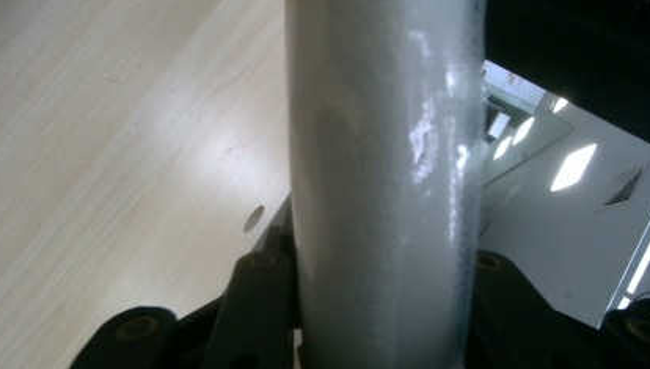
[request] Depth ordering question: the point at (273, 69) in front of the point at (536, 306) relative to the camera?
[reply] No
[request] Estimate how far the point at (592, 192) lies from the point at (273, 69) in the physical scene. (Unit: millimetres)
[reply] 1774
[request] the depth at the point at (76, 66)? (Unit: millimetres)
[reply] 166
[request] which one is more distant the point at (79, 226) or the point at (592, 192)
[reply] point at (592, 192)
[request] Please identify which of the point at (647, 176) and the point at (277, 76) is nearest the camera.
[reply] point at (277, 76)
